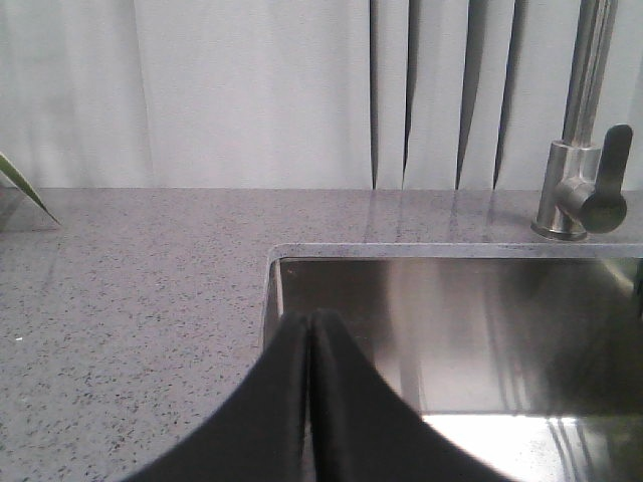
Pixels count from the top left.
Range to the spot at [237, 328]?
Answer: 347 millimeters
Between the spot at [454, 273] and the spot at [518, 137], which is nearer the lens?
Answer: the spot at [454, 273]
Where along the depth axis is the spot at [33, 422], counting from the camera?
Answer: 269 millimeters
